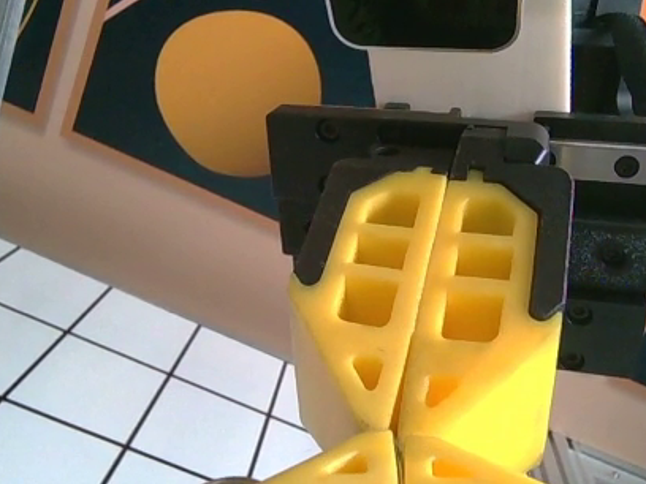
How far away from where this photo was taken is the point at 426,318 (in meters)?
0.108

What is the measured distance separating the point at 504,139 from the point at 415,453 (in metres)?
0.081

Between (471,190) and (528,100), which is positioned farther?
(528,100)

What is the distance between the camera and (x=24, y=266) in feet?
2.144

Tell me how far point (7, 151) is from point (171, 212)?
0.190 metres

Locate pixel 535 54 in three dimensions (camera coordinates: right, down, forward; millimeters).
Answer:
(50, -45, 144)

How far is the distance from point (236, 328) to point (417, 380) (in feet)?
2.287

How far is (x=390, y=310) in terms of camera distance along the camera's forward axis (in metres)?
0.116

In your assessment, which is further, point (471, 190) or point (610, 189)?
point (610, 189)

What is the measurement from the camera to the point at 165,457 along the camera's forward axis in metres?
0.516

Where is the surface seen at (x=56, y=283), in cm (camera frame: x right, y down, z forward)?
(-26.4, 4.2, 65.2)

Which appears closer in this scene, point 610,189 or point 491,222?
point 491,222

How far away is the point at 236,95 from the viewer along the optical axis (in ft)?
2.224

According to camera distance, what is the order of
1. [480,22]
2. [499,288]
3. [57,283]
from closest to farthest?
[499,288], [480,22], [57,283]

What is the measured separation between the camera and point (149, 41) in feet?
2.190

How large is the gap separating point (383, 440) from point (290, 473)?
15 mm

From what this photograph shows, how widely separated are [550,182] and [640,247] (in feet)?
0.136

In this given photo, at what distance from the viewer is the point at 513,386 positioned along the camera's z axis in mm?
100

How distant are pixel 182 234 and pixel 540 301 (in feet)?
2.197

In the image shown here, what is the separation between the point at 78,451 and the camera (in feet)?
1.608

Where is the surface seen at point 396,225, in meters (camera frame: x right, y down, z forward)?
(0.016, -0.004, 0.134)

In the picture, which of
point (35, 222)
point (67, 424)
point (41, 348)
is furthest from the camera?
point (35, 222)

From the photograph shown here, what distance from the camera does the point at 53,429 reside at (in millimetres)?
499
